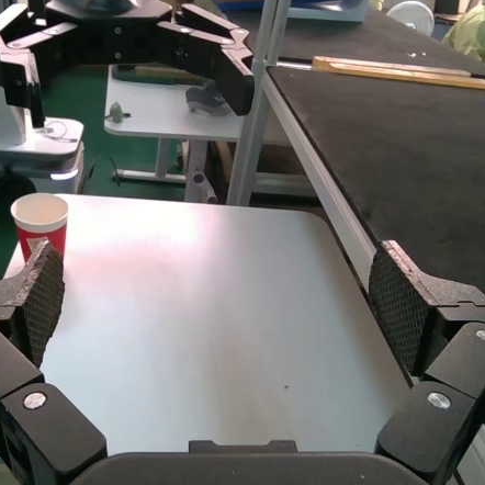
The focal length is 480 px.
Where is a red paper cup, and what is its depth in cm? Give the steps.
Location: (38, 223)
Edges: (16, 230), (67, 220)
Size in pixels = sqrt((67 - 16)^2 + (230 - 220)^2) = 52 px
Real size: about 8.0 cm
Distance from the camera = focal length * real size / size in pixels = 480 * 8.0 / 52 = 73.8 cm
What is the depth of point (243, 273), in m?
0.782
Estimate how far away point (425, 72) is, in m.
1.136
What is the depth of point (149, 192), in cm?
264.4
